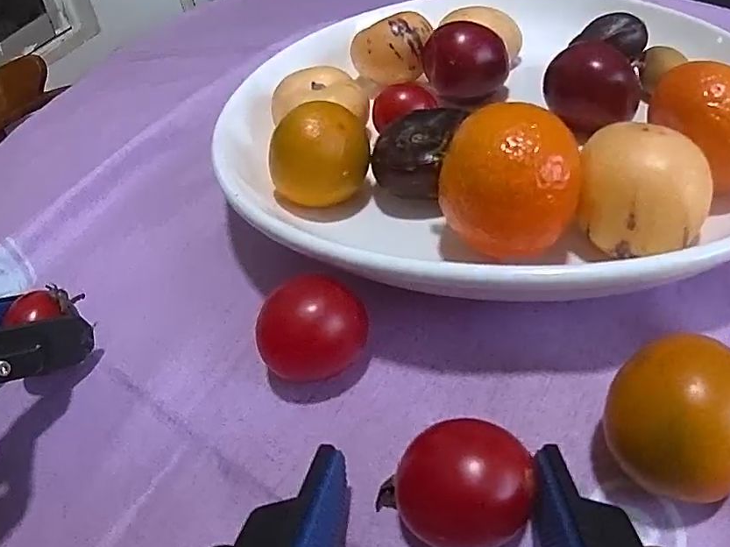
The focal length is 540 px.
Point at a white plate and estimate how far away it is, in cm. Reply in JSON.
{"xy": [388, 238], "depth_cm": 18.2}
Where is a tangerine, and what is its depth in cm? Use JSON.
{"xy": [510, 175], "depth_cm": 13.9}
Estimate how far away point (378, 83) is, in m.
0.253
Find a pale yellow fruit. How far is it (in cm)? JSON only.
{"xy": [646, 183], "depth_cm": 13.8}
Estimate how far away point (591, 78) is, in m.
0.189
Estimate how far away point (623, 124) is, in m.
0.149
